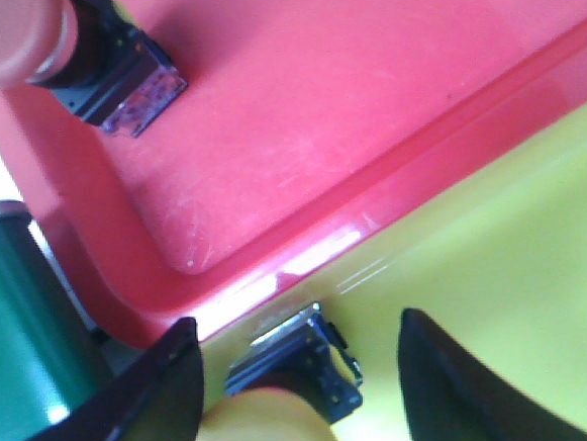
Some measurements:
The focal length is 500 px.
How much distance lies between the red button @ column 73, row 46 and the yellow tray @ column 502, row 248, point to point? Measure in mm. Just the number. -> 153
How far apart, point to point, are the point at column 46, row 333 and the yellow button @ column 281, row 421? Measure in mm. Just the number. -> 79
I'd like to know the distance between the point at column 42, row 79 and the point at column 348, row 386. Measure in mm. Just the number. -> 125
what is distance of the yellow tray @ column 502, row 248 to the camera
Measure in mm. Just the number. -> 177
